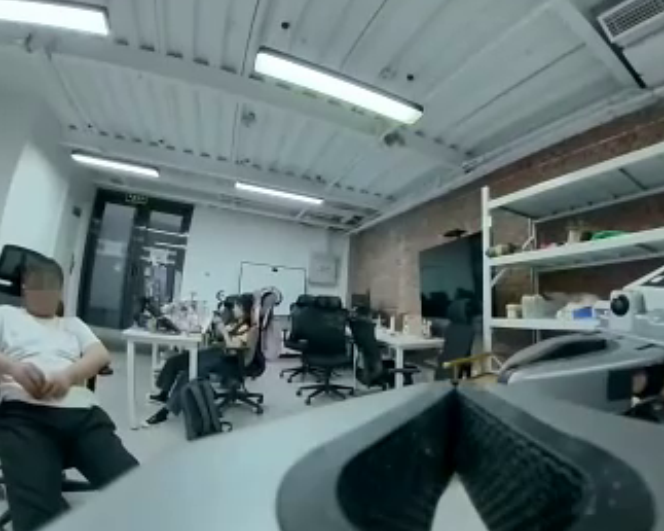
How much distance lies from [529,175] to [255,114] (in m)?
2.819

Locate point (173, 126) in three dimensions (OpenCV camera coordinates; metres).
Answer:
(-1.961, -1.552, 3.596)

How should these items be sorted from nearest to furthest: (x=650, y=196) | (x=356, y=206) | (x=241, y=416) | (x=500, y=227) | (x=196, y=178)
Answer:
(x=650, y=196) < (x=500, y=227) < (x=241, y=416) < (x=196, y=178) < (x=356, y=206)

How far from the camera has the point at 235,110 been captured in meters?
3.134

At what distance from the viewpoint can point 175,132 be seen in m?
3.748

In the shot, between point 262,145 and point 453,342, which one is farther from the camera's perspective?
point 262,145

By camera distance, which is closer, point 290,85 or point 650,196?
point 650,196

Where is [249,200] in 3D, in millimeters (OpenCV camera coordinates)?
(-1413, -1063, 5450)

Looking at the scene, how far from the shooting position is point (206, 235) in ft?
18.083

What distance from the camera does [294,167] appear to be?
14.604 ft

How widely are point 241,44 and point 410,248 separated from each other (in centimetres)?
318.5

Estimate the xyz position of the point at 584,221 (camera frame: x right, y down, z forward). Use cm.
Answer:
(182.6, -30.8, 175.1)

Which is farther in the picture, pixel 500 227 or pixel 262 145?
pixel 262 145

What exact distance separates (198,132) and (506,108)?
3481 mm

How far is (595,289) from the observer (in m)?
1.661

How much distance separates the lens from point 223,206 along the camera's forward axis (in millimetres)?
5498

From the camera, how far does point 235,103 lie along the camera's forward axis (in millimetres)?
3023

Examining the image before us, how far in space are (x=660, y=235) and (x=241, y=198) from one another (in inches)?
216.47

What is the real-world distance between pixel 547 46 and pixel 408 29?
1.013 meters

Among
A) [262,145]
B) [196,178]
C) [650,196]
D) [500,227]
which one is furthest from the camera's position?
[196,178]

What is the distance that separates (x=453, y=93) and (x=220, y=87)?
196.6 centimetres

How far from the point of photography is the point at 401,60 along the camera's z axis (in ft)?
6.690

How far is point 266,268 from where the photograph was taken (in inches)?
221.87
